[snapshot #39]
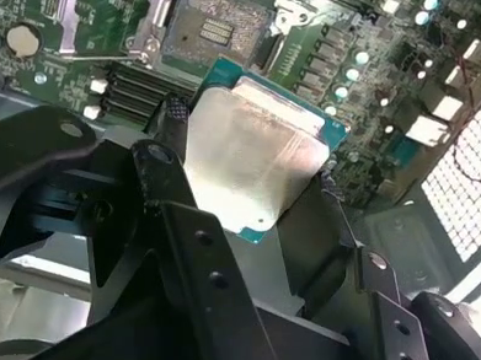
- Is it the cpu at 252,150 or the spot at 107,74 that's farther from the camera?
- the spot at 107,74
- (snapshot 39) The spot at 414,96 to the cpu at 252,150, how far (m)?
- approx. 0.231 m
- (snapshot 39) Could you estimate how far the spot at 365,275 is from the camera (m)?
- approx. 0.109 m
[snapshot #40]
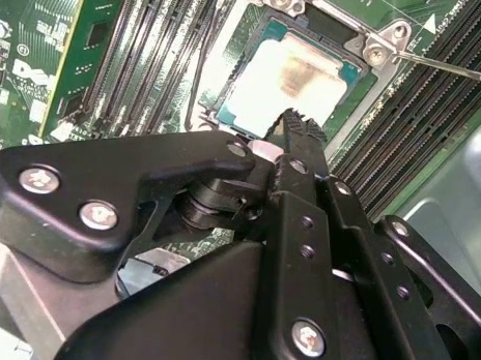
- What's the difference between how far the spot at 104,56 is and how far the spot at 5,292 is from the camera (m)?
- approx. 0.104 m
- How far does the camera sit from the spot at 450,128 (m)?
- approx. 0.186 m
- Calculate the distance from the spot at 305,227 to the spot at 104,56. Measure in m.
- approx. 0.128 m
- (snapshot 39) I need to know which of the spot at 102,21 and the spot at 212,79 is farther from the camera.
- the spot at 102,21
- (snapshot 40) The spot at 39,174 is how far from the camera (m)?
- approx. 0.073 m
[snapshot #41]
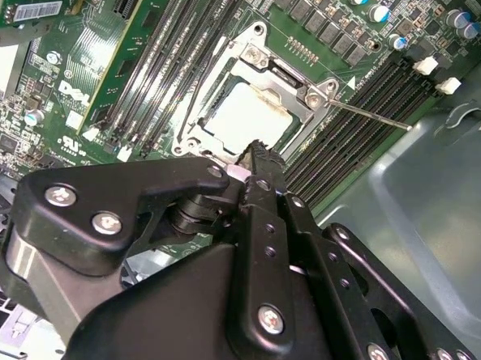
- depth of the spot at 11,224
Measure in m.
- approx. 0.069 m
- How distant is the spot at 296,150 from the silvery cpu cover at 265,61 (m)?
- approx. 0.064 m
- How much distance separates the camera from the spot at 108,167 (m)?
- approx. 0.085 m
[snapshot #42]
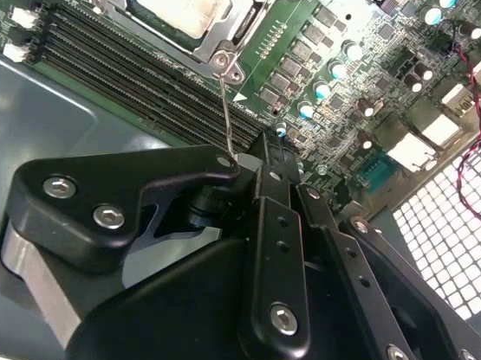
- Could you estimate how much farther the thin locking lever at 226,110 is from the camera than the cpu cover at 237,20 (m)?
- approx. 0.030 m
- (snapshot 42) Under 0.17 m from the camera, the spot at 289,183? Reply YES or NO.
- YES
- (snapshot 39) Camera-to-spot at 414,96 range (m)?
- approx. 0.335 m
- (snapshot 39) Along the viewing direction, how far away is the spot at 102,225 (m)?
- approx. 0.106 m
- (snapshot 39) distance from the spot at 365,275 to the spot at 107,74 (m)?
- approx. 0.248 m
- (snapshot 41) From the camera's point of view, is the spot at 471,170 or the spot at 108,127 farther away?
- the spot at 108,127
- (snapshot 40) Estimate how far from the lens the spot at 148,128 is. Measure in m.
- approx. 0.200 m
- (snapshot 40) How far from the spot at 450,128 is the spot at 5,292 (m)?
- approx. 0.184 m
